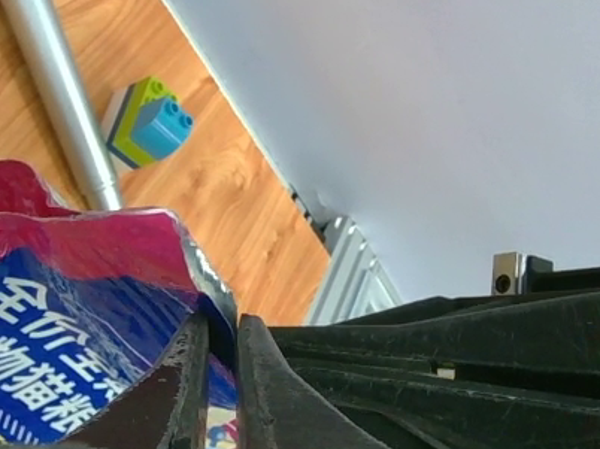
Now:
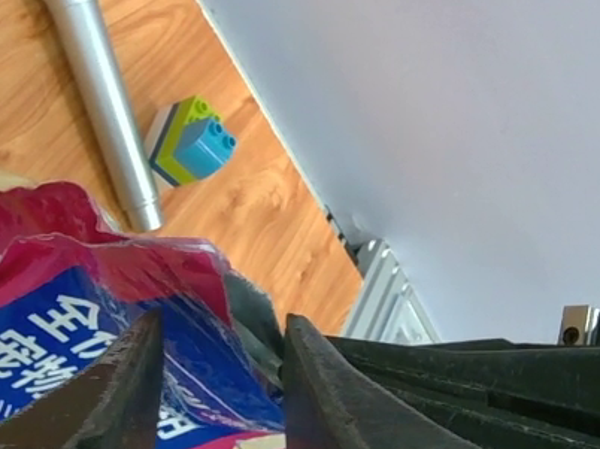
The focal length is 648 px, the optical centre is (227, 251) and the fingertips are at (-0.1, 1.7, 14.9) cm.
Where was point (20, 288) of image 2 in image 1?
out of view
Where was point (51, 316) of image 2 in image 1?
out of view
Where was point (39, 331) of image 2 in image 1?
out of view
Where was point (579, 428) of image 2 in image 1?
[520, 385]
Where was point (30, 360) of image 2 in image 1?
out of view
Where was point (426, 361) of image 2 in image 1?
[368, 340]
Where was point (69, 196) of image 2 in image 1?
[16, 174]
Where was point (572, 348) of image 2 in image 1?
[504, 304]
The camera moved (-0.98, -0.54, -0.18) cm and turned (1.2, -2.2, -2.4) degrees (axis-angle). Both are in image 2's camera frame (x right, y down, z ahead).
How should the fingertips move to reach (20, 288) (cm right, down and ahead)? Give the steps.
Same point in image 1: out of view, so can't triangulate
Depth by eye ~ 18.8 cm
Right of the camera = (x - centre x) * depth / focal length = (20 - 227) * 18.8 / 648 = -6.0 cm
Down from the camera = (y - centre y) * depth / focal length = (288 - 251) * 18.8 / 648 = 1.1 cm
Offset = (right, down, depth) - fingertips = (-6.0, 1.1, 18.8) - (-0.1, 1.7, 14.9) = (-5.9, -0.6, 3.9) cm
Between the fingers? no
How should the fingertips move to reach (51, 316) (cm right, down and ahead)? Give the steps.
Same point in image 1: out of view, so can't triangulate
Depth by eye ~ 19.7 cm
Right of the camera = (x - centre x) * depth / focal length = (51 - 227) * 19.7 / 648 = -5.4 cm
Down from the camera = (y - centre y) * depth / focal length = (316 - 251) * 19.7 / 648 = 2.0 cm
Offset = (right, down, depth) - fingertips = (-5.4, 2.0, 19.7) - (-0.1, 1.7, 14.9) = (-5.3, 0.3, 4.8) cm
Between the fingers? no
